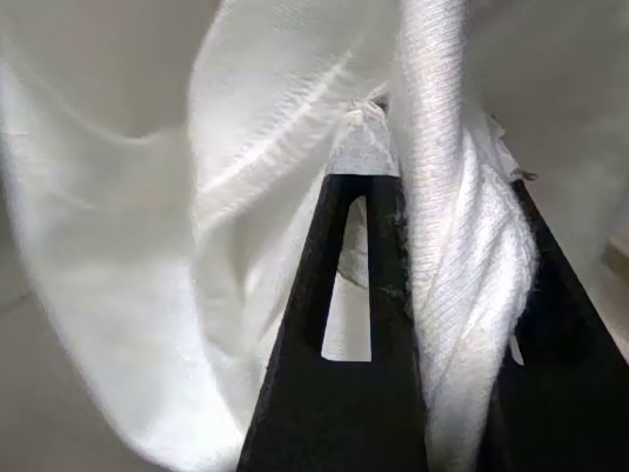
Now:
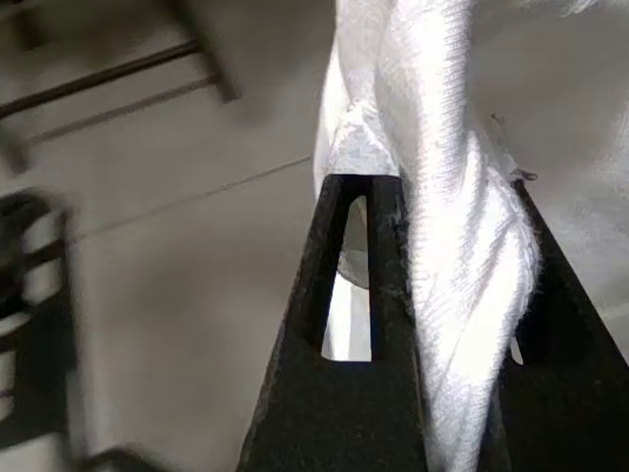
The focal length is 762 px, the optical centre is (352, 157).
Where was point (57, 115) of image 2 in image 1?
out of view
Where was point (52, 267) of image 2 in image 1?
out of view
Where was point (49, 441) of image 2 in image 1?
out of view
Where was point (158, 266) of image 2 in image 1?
out of view
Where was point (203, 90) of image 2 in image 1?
out of view
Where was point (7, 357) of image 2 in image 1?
out of view
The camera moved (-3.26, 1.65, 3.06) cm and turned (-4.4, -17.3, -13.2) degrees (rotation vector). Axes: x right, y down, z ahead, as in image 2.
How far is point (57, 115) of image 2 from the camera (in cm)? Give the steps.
Match in image 1: out of view, so can't triangulate
Estimated depth ≈ 148.3 cm
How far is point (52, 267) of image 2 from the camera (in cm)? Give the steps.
Match in image 1: out of view, so can't triangulate
Estimated depth ≈ 56.5 cm
